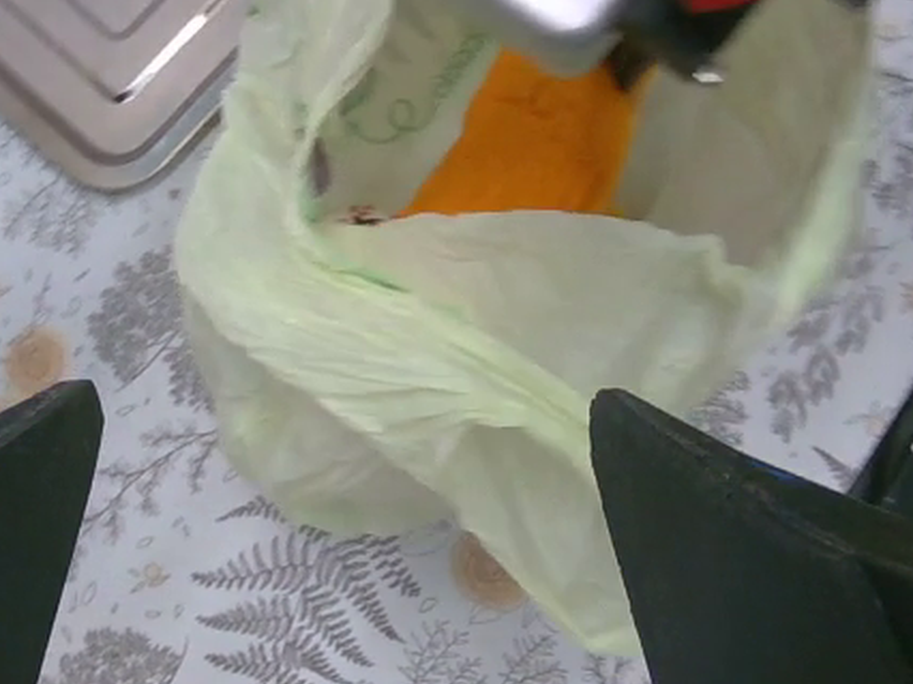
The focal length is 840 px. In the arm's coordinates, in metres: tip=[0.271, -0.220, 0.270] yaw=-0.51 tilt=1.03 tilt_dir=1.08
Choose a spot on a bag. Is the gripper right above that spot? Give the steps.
Bag: at (406, 369)
Going straight down, the gripper lands at: (353, 413)
Gap right in the image ≈ 0.013 m
Gap up in the image ≈ 0.011 m
Image right, in the arm's axes = (cos(yaw), sin(yaw)) = (cos(-0.51), sin(-0.51)) = (0.873, -0.488)
Image up, in the arm's axes = (-sin(yaw), cos(yaw)) = (0.488, 0.873)
Move = gap right · image right + gap up · image up = 0.013 · (0.873, -0.488) + 0.011 · (0.488, 0.873) = (0.017, 0.003) m
New position = tip + move = (0.271, -0.220) + (0.017, 0.003) = (0.288, -0.217) m
Length of the move = √(0.017² + 0.003²) = 0.017 m
Lined up (within 0.02 m)? 0.017 < 0.02, so yes
